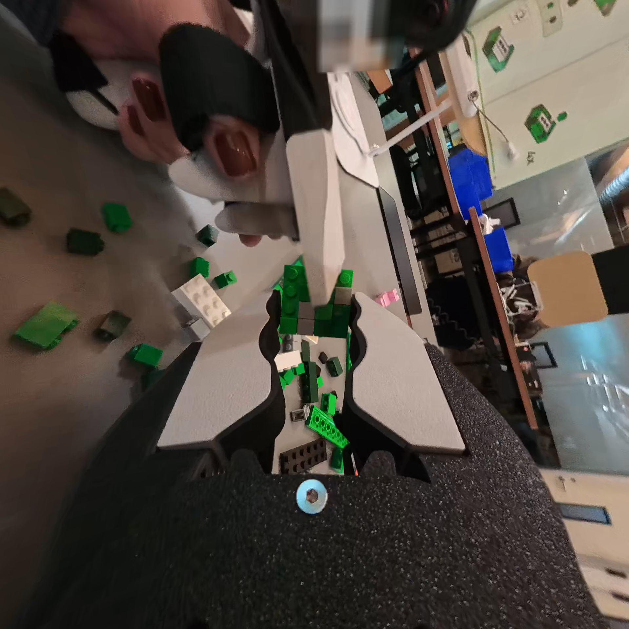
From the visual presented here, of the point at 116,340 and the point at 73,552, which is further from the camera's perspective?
the point at 116,340

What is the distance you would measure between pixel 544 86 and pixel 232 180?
1.408 feet

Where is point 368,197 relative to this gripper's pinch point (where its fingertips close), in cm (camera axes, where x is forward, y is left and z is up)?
(30.3, -9.2, 18.9)

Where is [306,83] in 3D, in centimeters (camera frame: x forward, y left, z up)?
(7.9, 0.2, 6.9)

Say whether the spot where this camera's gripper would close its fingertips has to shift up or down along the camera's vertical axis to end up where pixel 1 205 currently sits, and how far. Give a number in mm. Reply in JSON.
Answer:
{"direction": "up", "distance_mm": 29}

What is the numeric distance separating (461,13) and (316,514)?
0.202 metres

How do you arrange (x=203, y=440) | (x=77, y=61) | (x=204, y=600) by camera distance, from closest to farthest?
1. (x=204, y=600)
2. (x=203, y=440)
3. (x=77, y=61)

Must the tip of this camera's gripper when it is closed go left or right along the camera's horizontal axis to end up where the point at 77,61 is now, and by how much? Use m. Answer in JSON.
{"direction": "left", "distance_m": 0.099}

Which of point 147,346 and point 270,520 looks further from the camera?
point 147,346

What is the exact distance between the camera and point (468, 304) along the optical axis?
157.5 centimetres

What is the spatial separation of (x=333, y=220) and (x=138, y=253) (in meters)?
0.107

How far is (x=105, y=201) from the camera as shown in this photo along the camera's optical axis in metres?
0.129

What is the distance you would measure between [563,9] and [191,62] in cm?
44.6

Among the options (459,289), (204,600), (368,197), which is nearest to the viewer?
(204,600)

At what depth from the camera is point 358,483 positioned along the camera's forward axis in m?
0.051

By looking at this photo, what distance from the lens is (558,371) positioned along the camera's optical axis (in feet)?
9.756

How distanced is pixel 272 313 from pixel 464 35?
0.430m

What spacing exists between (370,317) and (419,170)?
2494 millimetres

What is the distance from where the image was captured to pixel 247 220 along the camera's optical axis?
0.442 ft

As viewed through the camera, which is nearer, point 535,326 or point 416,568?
point 416,568

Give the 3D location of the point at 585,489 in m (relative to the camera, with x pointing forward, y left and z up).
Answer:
(2.890, -2.969, -1.921)

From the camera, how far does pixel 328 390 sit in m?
0.239

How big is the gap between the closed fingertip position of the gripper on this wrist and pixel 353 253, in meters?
0.221

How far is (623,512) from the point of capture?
273.2cm

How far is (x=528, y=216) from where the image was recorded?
308.5 cm

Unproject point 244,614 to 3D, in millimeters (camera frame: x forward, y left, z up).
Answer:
(37, 10, -42)

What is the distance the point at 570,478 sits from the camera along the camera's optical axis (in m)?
2.959
